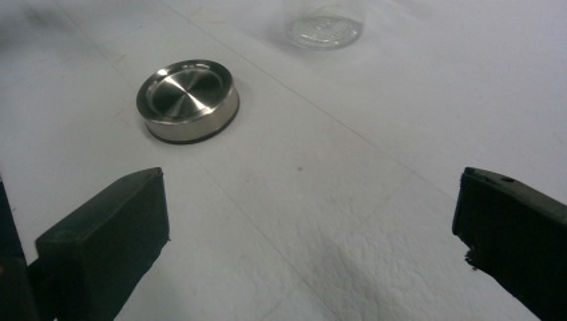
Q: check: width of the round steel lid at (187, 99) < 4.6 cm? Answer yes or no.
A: No.
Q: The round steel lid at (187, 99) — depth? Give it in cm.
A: 20.8 cm.
